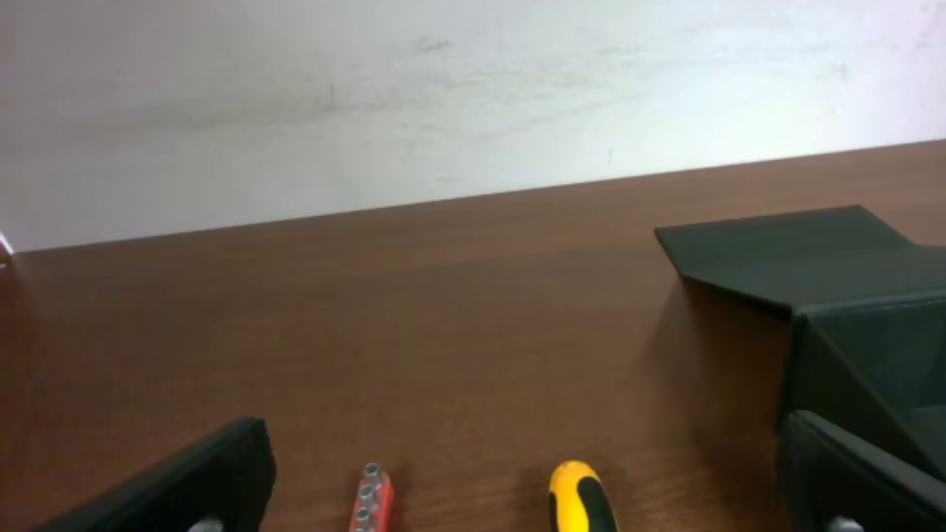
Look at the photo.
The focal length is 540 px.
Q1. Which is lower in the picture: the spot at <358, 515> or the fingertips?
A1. The spot at <358, 515> is lower in the picture.

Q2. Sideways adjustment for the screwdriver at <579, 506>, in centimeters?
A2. About 2.4 cm right, I think.

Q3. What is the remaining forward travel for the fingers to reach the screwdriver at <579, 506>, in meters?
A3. 0.095 m.

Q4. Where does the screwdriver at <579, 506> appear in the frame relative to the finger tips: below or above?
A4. The screwdriver at <579, 506> appears below the finger tips in the frame.

